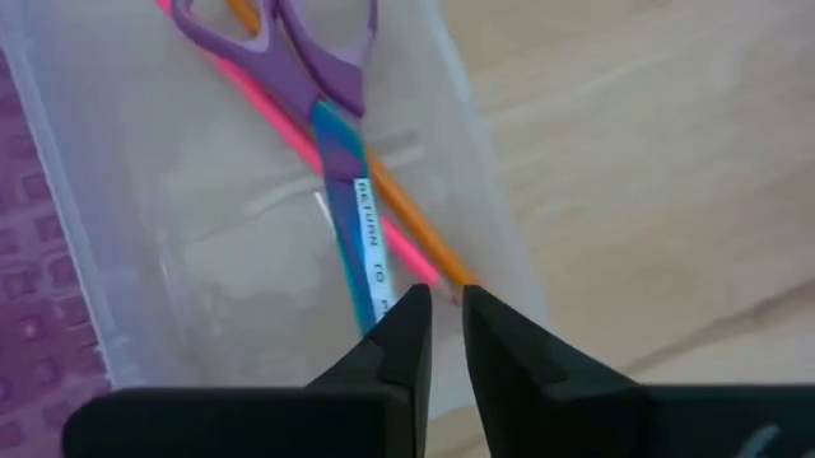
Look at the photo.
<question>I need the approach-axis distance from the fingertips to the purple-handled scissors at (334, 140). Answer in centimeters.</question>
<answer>Around 4.5 centimeters forward.</answer>
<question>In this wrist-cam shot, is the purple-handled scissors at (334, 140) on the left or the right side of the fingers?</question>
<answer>Left, I think.</answer>
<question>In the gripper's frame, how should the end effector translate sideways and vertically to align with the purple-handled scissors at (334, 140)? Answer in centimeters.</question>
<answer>Move the gripper 3.6 centimeters left and 3.7 centimeters up.</answer>
